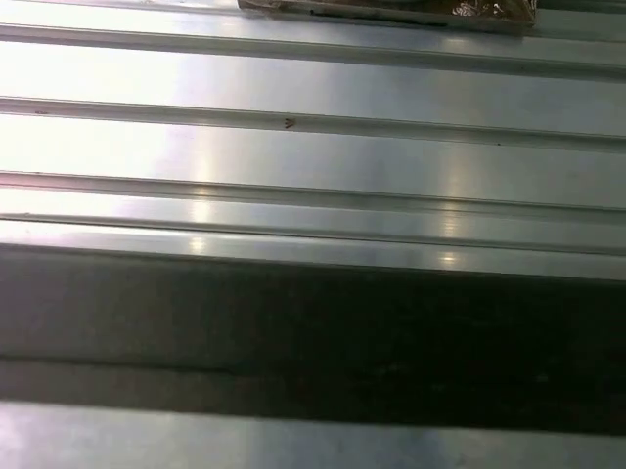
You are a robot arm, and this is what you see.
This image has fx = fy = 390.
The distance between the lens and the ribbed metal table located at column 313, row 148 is 20.8 cm.
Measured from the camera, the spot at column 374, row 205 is 20.5 cm away.
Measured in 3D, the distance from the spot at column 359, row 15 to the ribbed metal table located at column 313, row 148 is 7.7 cm.
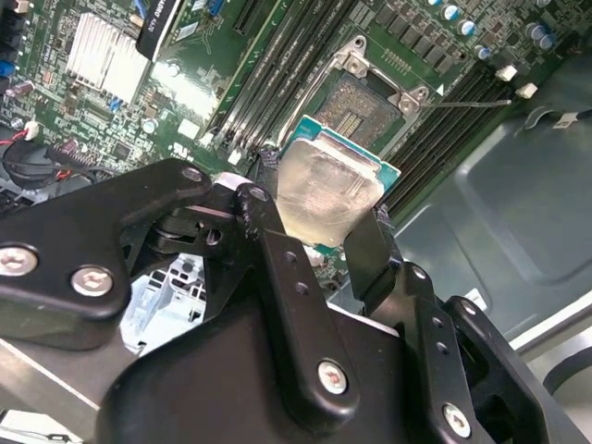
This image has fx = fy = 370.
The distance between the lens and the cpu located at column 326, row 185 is 14.4 cm.
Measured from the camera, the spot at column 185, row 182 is 9.9 cm away.
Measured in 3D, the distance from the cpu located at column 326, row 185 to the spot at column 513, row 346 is 12.2 cm.
